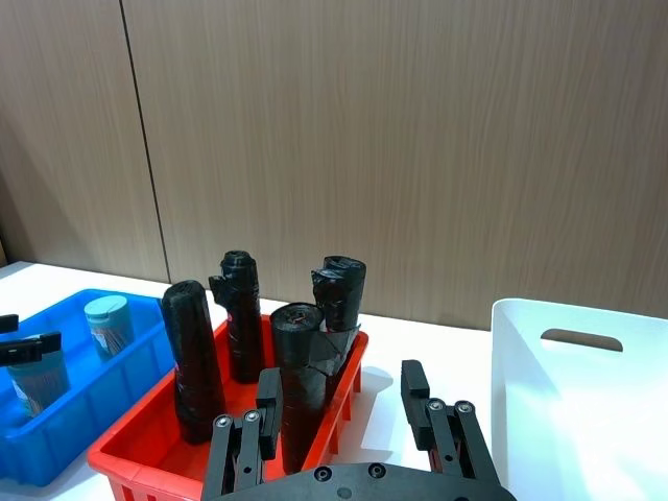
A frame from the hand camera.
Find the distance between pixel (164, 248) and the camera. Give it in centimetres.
72.8 cm from the camera.
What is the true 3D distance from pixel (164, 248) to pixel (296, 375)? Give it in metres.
Straight line: 0.497 m.
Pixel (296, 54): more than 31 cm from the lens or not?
Yes
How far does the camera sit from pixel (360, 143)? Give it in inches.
The camera is 22.0 in from pixel (360, 143).
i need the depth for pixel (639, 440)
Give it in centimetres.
About 40.1 cm from the camera.
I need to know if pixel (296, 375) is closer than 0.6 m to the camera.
Yes
